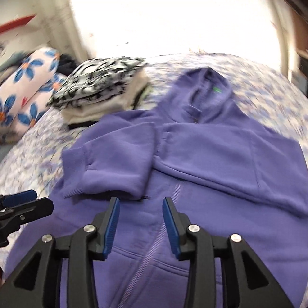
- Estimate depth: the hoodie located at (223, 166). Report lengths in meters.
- about 0.225m
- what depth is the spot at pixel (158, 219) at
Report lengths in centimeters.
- about 18.4cm
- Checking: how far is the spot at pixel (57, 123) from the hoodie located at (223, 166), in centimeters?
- about 63.3cm
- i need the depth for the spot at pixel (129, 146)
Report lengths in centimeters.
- about 25.5cm
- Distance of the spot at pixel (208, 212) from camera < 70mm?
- no
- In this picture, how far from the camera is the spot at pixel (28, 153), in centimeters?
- about 41.2cm
